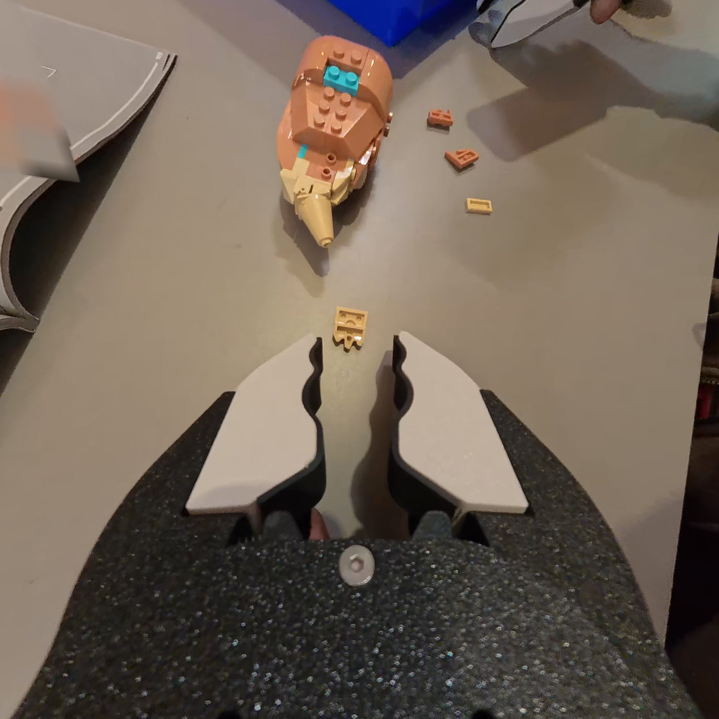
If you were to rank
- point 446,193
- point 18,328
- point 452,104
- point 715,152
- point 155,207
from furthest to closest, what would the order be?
1. point 715,152
2. point 452,104
3. point 446,193
4. point 155,207
5. point 18,328

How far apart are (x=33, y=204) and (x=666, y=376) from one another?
0.35 meters

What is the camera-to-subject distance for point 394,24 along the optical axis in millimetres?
200

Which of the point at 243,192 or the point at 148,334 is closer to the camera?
the point at 148,334

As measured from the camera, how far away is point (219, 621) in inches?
1.72

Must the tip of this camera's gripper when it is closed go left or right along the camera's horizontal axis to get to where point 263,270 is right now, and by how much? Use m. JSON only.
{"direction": "left", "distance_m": 0.049}

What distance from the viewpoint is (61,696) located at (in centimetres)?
4.0

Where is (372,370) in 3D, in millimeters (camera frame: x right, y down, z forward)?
(7, 5, 153)

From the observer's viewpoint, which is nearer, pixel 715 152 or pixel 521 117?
pixel 521 117

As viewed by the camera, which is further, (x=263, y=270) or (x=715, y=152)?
(x=715, y=152)

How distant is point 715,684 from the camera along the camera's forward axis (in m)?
0.12

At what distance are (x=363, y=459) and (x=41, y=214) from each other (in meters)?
0.20

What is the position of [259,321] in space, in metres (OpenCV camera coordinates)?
(-0.050, -0.019, 0.150)

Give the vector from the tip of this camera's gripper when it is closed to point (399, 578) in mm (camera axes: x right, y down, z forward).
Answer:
(7, 44, -96)

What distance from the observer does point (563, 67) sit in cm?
23.9

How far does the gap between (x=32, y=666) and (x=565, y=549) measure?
0.17 metres

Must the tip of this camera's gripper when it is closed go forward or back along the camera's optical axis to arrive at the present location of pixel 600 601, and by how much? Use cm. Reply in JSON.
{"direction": "back", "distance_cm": 9.5}

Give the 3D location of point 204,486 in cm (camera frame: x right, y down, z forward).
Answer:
(-3.4, 2.8, 6.6)

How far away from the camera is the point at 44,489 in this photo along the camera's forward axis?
11.9 centimetres

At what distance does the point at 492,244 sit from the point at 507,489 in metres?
0.16

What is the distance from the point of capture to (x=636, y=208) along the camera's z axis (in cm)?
21.1

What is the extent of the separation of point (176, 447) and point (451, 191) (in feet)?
0.66

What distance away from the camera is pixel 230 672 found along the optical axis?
39mm

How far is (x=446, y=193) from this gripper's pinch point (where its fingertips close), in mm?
119

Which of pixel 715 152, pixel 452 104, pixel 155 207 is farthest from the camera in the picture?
pixel 715 152

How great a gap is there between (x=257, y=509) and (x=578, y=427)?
0.17 meters

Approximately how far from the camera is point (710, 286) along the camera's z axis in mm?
203
